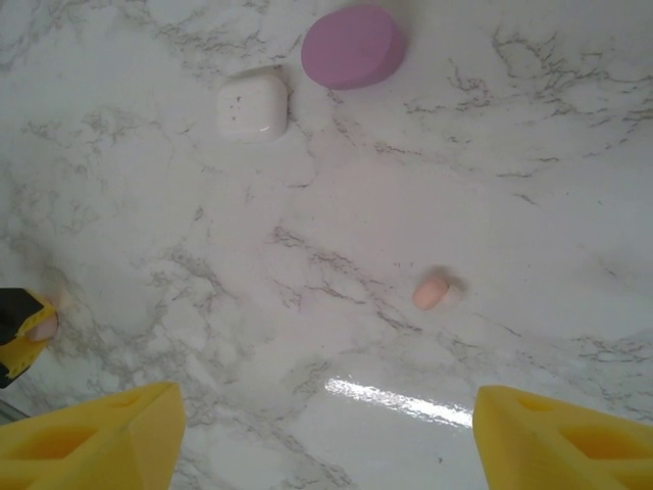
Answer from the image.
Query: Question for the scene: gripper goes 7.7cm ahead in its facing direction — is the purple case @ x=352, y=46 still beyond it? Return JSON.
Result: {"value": true}
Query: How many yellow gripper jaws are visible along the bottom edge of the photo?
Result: Two yellow gripper jaws are visible along the bottom edge.
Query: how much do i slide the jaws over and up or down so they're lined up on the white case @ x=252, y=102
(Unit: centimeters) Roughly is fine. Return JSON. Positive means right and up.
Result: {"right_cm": -5, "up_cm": 4}
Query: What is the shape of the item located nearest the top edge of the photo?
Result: The item is oval in shape.
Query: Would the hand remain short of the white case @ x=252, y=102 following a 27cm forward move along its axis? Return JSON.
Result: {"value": false}
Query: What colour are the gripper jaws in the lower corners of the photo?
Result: Bright yellow
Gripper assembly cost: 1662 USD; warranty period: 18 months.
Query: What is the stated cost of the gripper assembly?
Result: The stated cost of the gripper assembly is 1662 USD.
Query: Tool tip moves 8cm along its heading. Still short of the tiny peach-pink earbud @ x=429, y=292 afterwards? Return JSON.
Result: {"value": true}
